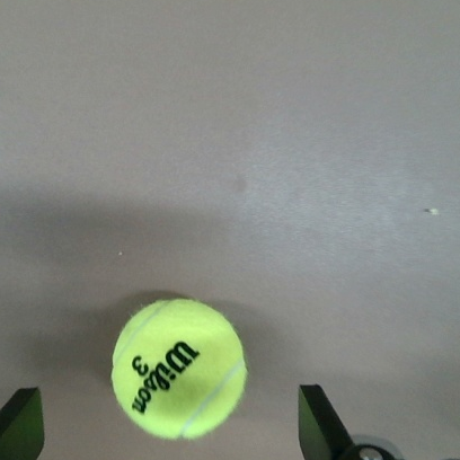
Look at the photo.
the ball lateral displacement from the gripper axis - 2 mm right
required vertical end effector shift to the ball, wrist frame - 3 mm up
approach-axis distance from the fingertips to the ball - 28 mm
